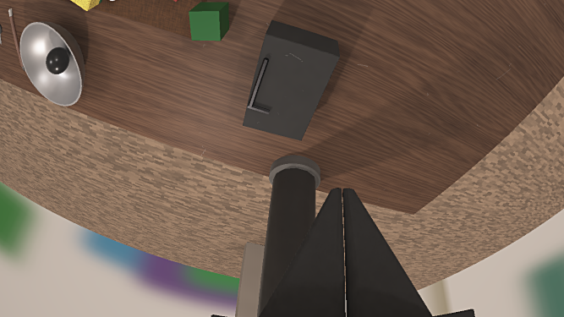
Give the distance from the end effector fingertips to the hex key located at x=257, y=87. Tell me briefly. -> Close to 211 millimeters.
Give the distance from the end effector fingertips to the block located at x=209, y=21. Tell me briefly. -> Close to 235 millimeters.
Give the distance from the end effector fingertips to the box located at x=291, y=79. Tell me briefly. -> Close to 203 millimeters.
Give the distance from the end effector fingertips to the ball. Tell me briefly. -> Close to 439 millimeters.
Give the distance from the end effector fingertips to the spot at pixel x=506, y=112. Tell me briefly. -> Close to 403 millimeters.
